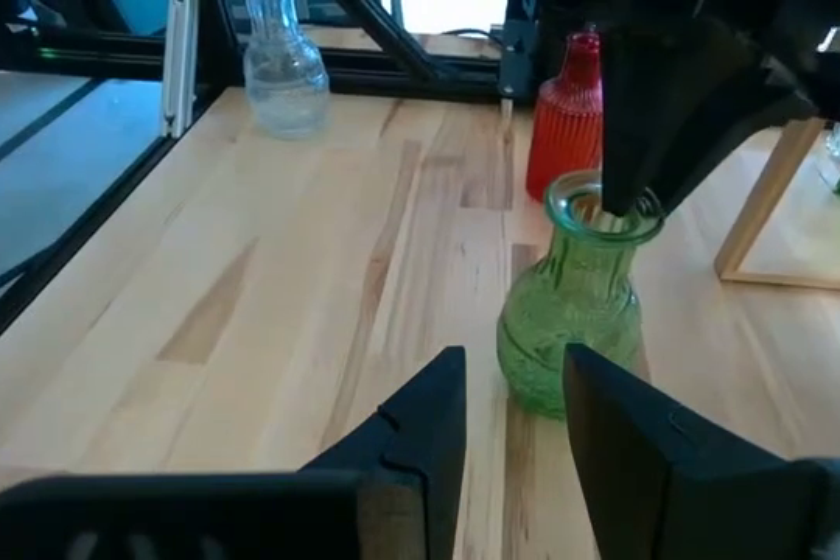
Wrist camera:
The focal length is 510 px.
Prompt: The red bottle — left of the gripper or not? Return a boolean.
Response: False

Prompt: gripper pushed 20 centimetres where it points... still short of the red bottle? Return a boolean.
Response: True

